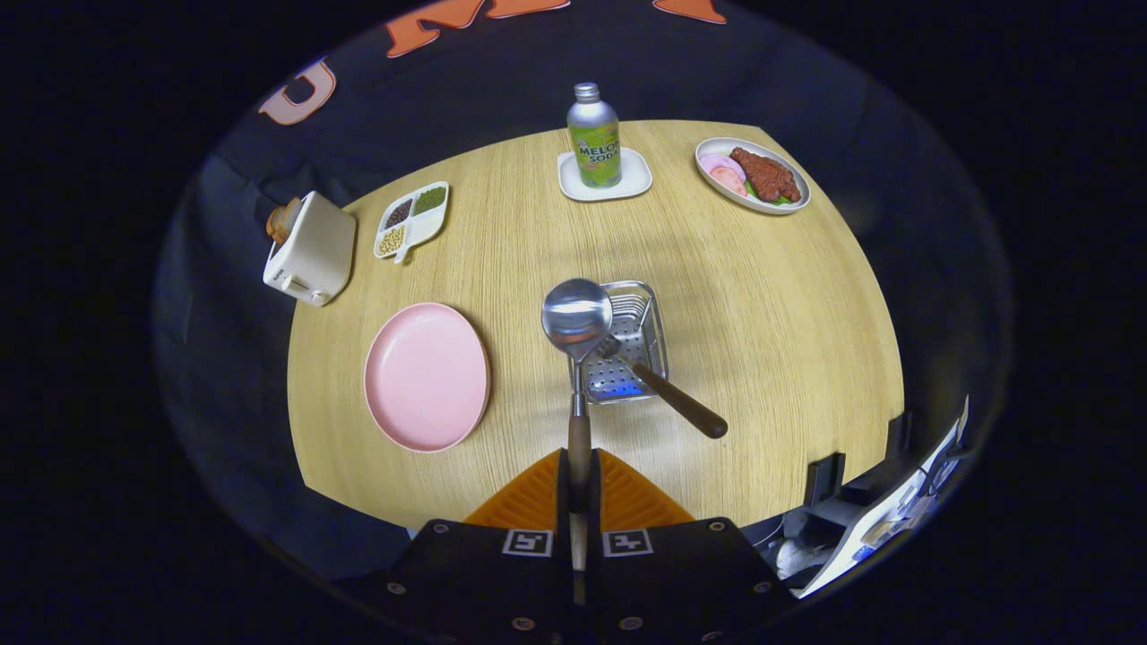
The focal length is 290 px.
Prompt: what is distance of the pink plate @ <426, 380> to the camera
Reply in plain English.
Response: Somewhere near 33.2 centimetres.

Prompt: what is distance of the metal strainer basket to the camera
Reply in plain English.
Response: Depth: 30.0 centimetres.

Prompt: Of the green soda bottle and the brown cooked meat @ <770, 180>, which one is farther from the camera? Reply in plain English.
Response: The brown cooked meat lies farther out.

